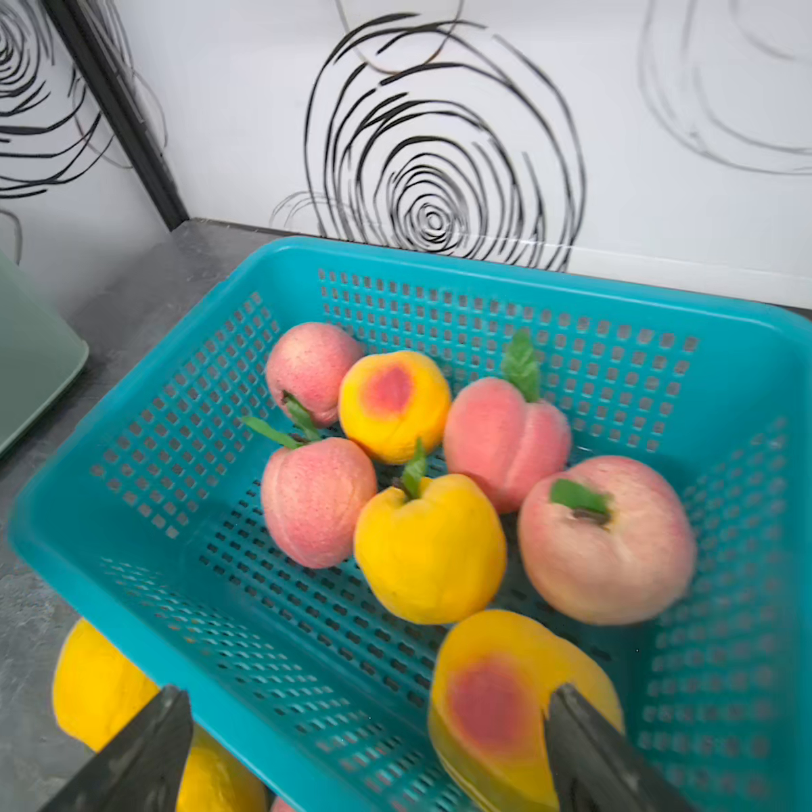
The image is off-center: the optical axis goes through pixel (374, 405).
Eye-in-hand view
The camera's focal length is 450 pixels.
Estimate the camera-relative 3D coordinates of the green leaf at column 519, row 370. Units: centimeters. Axes: x right, y up, z backward.
[8.8, 1.8, -26.2]

Report the vector from the camera to the pink peach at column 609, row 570 as three numbers in centimeters, with axes x right, y up, z backward.
[10.7, -6.9, -20.1]

